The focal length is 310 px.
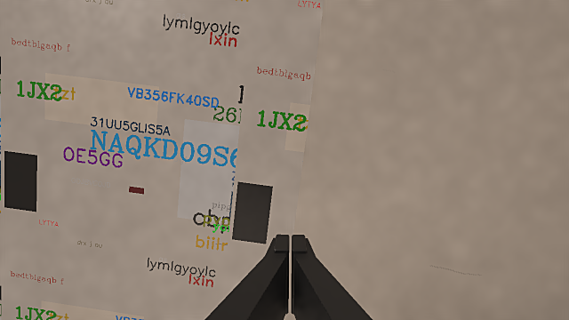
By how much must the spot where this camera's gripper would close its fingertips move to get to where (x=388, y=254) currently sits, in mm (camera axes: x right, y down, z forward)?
(63, 19, 72)

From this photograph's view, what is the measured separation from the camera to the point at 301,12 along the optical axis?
0.588 ft

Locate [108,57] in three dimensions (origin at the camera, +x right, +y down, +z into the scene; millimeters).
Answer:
(-108, -63, 189)

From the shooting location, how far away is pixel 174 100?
19.0 cm

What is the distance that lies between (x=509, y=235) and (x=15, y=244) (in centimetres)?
32.2

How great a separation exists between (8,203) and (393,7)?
275 millimetres

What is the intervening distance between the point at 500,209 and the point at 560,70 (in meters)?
0.086

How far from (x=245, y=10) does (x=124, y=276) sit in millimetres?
189

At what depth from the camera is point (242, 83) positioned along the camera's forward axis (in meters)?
0.186

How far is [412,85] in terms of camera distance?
0.181 meters

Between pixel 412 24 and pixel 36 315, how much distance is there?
313 mm

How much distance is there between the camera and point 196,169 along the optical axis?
19.5 centimetres

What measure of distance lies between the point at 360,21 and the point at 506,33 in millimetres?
83

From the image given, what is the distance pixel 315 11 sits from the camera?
179 mm

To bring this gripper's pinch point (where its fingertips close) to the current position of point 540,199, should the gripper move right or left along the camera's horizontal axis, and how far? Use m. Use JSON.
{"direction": "right", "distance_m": 0.152}

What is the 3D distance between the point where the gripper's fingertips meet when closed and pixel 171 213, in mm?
108

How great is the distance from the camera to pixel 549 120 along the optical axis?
0.179 meters

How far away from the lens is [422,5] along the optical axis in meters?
0.175

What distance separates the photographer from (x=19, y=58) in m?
0.192

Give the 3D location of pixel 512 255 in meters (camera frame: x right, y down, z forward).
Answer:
(0.142, 0.059, 0.190)

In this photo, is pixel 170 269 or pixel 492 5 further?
pixel 170 269

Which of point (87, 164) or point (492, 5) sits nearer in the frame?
point (492, 5)

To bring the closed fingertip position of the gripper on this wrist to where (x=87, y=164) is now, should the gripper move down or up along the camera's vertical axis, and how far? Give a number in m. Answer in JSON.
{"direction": "up", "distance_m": 0.039}

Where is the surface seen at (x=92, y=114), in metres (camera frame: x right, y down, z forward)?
(-0.122, -0.029, 0.194)
